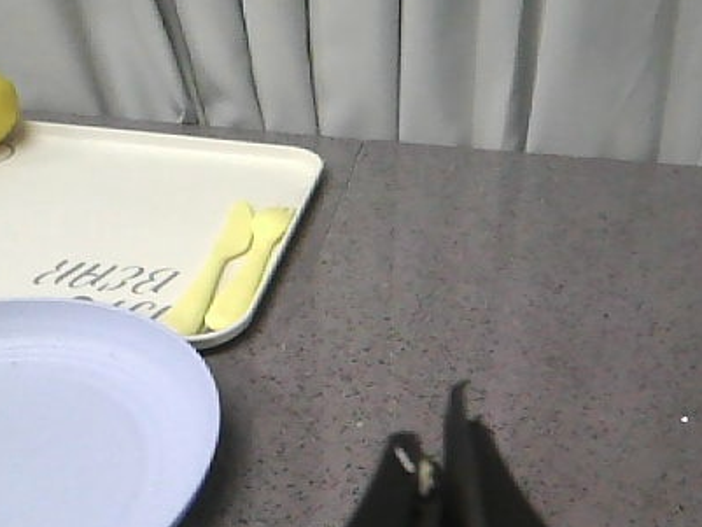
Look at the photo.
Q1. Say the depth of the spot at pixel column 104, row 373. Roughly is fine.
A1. 475 mm.

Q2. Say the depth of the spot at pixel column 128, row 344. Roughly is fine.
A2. 478 mm.

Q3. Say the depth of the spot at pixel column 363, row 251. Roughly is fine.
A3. 598 mm.

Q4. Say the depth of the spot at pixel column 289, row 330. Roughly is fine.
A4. 520 mm.

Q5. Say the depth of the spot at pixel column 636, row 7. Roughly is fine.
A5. 659 mm.

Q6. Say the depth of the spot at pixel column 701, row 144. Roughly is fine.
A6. 713 mm.

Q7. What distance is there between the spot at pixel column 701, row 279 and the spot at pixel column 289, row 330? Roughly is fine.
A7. 280 mm.

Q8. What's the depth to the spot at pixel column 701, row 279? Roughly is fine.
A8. 570 mm.

